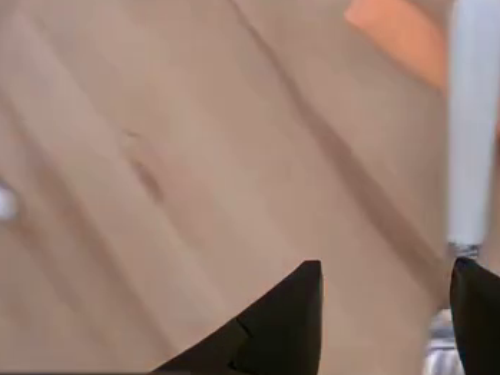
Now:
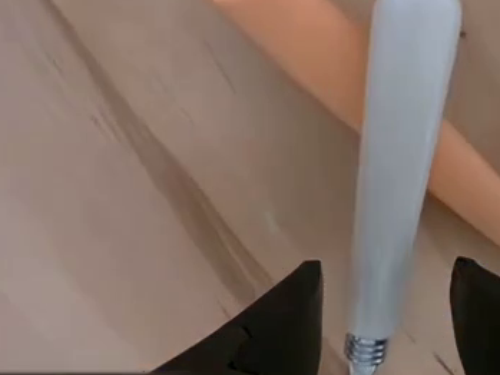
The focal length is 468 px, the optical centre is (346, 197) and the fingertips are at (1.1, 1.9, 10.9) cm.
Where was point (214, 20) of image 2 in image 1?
[355, 37]
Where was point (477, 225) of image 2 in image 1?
out of view
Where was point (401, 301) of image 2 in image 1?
[486, 214]
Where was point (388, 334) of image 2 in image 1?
[480, 240]
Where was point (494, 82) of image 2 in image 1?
out of view
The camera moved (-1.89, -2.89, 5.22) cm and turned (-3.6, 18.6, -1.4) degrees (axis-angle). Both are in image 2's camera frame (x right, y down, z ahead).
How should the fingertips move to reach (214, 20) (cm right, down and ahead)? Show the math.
Match in image 1: (355, 37)
Lens distortion: small
Corrected for the turn = (355, 37) rotated by (3.6, -18.6, 1.4) degrees = (201, -7)
Shift in y = -7 - 20 = -27 px
Pixels from centre = -7 - 197 = -204 px
Depth = (focal length · move down - pixels from centre · move ahead) / shift = (468 · (-2.89) - (-204) · 5.22) / (-27) = (-1352.52 - (-1064.88)) / (-27) = -287.64 / (-27) = 10.7 cm
Right of the camera = (x - centre x) · depth / focal length = (214 - 346) · 10.7 / 468 = -3.0 cm
Down from the camera = (y - centre y) · depth / focal length = (20 - 197) · 10.7 / 468 = -4.0 cm
From the fingertips = (right, down, depth) - fingertips = (-3.0, -4.0, 10.7) - (1.1, 1.9, 10.9) = (-4.1, -5.9, -0.2) cm
If I closed now, would that point be between the fingertips? no
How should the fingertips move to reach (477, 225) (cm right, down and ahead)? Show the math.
Match in image 1: out of view, so can't triangulate
Estimated depth ≈ 11.6 cm
Right of the camera = (x - centre x) · depth / focal length = (477 - 346) · 11.6 / 468 = 3.2 cm
Down from the camera = (y - centre y) · depth / focal length = (225 - 197) · 11.6 / 468 = 0.7 cm
From the fingertips = (right, down, depth) - fingertips = (3.2, 0.7, 11.6) - (1.1, 1.9, 10.9) = (2.1, -1.2, 0.7) cm
If I closed now, would that point be between the fingertips? maybe
